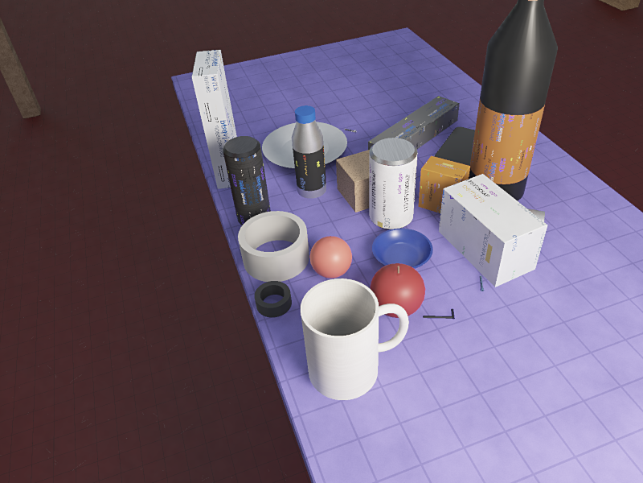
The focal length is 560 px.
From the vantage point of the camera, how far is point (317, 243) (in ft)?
2.431

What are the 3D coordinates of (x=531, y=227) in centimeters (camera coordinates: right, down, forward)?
(26.2, -1.8, 69.5)

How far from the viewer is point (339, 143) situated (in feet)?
3.236

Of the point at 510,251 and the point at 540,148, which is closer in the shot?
the point at 510,251

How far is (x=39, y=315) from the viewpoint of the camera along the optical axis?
1778 millimetres

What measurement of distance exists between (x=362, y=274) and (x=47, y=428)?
1.151 m

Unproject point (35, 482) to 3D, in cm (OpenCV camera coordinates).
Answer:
(-70.3, 59.2, 137.0)

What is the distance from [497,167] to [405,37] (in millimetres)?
648

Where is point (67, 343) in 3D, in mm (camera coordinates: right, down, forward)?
(-770, 308, 1687)

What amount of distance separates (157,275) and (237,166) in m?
1.212

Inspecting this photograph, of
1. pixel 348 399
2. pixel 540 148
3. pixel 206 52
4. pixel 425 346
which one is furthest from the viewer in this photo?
pixel 540 148

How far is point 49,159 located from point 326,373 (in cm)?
227.0

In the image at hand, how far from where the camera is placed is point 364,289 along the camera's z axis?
597mm

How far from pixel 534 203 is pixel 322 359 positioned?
0.462 m

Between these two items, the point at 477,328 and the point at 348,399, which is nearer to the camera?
the point at 348,399

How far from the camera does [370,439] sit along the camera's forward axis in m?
0.587

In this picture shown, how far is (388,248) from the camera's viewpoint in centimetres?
79.3

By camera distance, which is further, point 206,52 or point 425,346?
point 206,52

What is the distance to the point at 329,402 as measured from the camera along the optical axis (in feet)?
2.038

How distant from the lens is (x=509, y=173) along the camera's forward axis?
81.5 centimetres

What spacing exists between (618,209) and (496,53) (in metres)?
0.314

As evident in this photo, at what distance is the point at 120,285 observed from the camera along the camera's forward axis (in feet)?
6.084

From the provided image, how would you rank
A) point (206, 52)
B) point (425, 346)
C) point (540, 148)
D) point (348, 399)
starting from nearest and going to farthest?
point (348, 399) < point (425, 346) < point (206, 52) < point (540, 148)
